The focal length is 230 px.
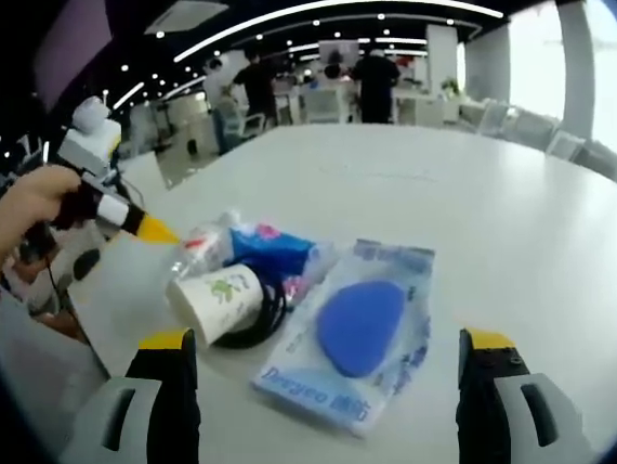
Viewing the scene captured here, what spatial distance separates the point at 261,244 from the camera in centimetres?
28.0

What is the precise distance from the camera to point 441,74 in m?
3.664

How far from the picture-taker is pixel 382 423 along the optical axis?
12.8 cm

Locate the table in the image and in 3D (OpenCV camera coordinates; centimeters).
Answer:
(461,193), at (30.4, -7.8, 38.1)

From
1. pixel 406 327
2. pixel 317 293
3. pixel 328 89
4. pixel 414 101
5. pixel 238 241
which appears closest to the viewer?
pixel 406 327

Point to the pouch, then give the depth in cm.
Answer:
(359, 330), 19.0 cm

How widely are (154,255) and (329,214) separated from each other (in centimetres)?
33.4

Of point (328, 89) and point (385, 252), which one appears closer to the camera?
point (385, 252)

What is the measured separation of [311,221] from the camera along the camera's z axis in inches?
14.55

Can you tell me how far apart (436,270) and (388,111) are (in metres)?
2.611

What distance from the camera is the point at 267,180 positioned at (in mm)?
538

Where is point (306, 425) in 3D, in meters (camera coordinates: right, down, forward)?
(-0.005, 0.156, 0.137)

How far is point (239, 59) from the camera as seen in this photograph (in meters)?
3.024

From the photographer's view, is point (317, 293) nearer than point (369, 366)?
No

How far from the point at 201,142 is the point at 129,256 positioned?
4930 millimetres

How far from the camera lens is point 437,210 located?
345mm

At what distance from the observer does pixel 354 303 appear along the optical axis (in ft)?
0.711

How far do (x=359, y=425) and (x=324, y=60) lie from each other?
3.531m

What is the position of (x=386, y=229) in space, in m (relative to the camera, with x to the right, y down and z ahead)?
(0.115, -0.004, 0.325)

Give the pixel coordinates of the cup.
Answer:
(217, 297)
